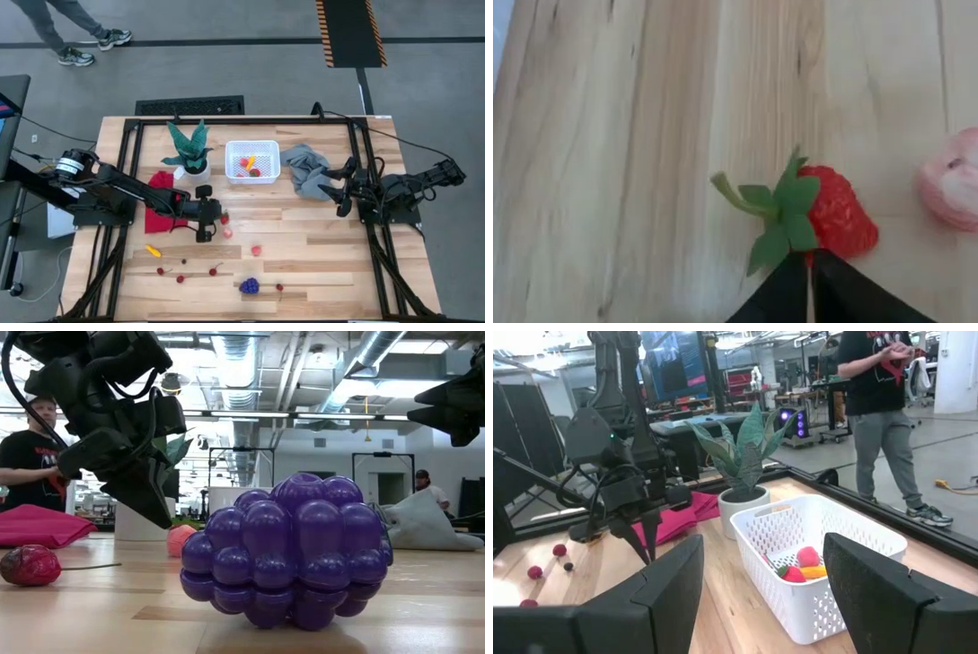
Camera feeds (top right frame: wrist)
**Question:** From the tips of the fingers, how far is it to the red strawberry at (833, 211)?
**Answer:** approx. 2.0 centimetres

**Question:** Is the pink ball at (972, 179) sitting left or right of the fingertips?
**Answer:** right

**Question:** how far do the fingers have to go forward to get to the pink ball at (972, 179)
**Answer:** approx. 1.1 centimetres

